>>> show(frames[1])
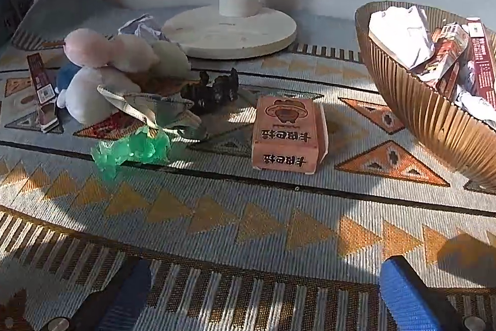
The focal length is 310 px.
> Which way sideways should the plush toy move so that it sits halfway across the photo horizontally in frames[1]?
right
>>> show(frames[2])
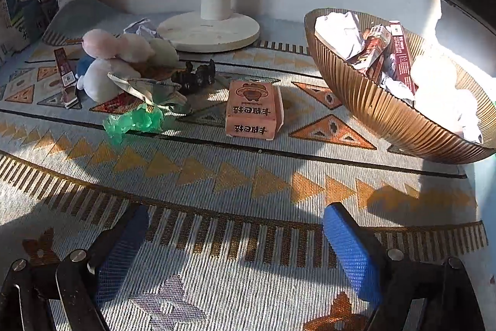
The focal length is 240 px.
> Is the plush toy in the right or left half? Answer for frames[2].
left
